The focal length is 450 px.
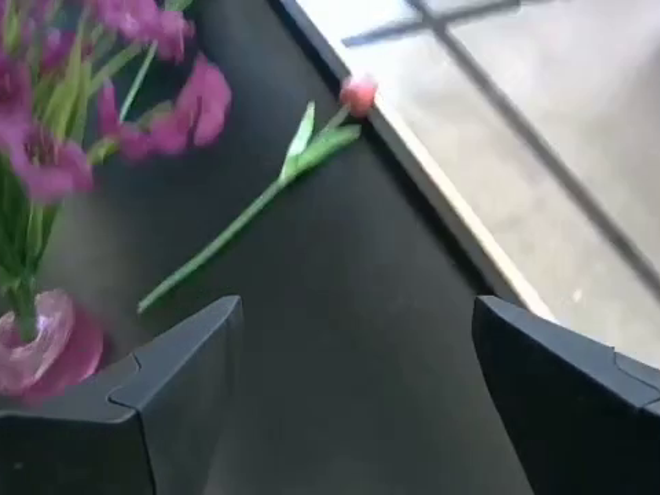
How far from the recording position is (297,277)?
40.9cm

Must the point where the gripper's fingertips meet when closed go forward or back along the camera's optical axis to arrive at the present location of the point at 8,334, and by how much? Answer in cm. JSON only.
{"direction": "forward", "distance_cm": 16.9}

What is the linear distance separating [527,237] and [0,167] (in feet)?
4.90

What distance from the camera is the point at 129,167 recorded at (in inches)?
17.32

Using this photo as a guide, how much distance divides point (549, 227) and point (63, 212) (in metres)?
1.47

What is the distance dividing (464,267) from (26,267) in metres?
0.35

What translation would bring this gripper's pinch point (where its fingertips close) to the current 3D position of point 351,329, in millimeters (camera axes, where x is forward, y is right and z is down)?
(285, 9, 54)

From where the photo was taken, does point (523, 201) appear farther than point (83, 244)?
Yes

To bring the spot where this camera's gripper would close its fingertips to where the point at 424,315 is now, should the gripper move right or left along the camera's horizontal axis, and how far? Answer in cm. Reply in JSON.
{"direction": "right", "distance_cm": 7.6}

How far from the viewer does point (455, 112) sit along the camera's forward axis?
1675 mm

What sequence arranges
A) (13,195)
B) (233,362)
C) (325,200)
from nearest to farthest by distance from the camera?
(233,362) → (13,195) → (325,200)

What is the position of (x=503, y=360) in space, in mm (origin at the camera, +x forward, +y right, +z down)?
(92, 36, 23)

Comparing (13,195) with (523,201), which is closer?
(13,195)

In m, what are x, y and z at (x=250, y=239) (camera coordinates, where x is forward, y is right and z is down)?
(0.421, -0.074, -0.007)

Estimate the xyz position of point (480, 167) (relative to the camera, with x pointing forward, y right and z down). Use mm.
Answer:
(1575, 531, -284)

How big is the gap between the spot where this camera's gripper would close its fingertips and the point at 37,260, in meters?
0.23

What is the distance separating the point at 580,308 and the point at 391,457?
49.53 inches

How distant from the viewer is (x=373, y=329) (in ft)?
1.30

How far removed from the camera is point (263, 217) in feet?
1.42

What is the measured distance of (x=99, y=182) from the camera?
42.8 cm

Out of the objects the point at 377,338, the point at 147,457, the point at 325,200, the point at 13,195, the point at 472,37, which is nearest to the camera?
the point at 147,457

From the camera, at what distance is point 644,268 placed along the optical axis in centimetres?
148.0

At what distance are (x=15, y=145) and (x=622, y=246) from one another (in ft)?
5.70

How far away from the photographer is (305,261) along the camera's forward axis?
41.7cm

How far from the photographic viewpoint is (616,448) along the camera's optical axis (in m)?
0.06

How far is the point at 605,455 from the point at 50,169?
0.21 metres
